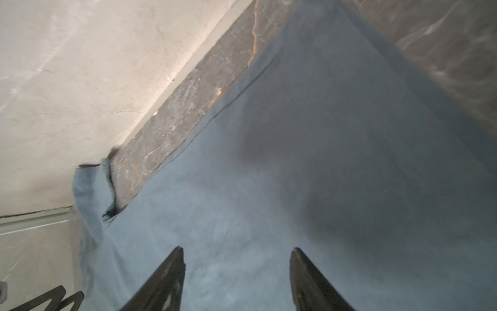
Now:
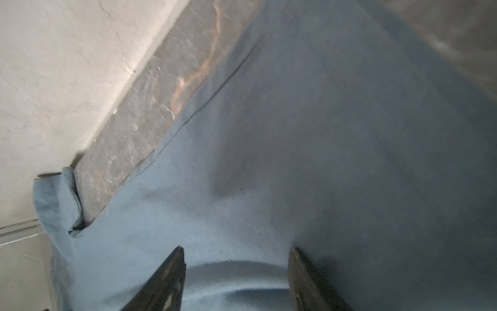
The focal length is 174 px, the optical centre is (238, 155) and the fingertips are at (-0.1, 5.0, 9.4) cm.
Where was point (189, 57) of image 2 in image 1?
[227, 71]
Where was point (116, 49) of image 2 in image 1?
[162, 61]
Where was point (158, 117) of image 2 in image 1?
[194, 120]
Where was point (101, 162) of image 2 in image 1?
[138, 157]
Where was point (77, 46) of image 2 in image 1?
[133, 59]
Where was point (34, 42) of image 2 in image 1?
[104, 55]
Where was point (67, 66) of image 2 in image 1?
[122, 74]
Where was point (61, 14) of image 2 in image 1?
[128, 35]
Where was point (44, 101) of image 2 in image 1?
[99, 102]
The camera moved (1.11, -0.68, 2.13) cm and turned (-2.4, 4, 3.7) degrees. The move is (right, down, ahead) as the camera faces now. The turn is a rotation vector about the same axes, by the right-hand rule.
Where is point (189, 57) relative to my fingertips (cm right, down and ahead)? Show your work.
Match in image 1: (227, 71)
Lens distortion: small
Without the rotation = (227, 71) rotated by (2.4, -4, -3.7) degrees = (209, 62)
Parallax in x = 209 − 189 = 20 px
Pixels from centre = 209 − 238 = -29 px
Depth = (focal length × move right − pixels from centre × move ahead) ÷ parallax = (174 × 1.11 − (-29) × 2.13) ÷ 20 = (193.14 − (-61.77)) ÷ 20 = 254.91 ÷ 20 = 12.7 cm
Right of the camera ≈ -3.6 cm
Down from the camera ≈ -6.6 cm
From the fingertips = (right, down, depth) − fingertips = (-3.6, -6.6, 12.7) − (-0.1, 5.0, 9.4) = (-3.5, -11.6, 3.3) cm
Between the fingers? no
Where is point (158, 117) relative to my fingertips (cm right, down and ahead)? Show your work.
Match in image 1: (194, 120)
Lens distortion: small
Without the rotation = (194, 120) rotated by (2.4, -4, -3.7) degrees = (178, 115)
Parallax in x = 178 − 158 = 20 px
Pixels from centre = 178 − 238 = -60 px
Depth = (focal length × move right − pixels from centre × move ahead) ÷ parallax = (174 × 1.11 − (-60) × 2.13) ÷ 20 = (193.14 − (-127.8)) ÷ 20 = 320.94 ÷ 20 = 16.0 cm
Right of the camera ≈ -7.4 cm
Down from the camera ≈ -3.2 cm
From the fingertips = (right, down, depth) − fingertips = (-7.4, -3.2, 16.0) − (-0.1, 5.0, 9.4) = (-7.3, -8.2, 6.6) cm
Between the fingers? no
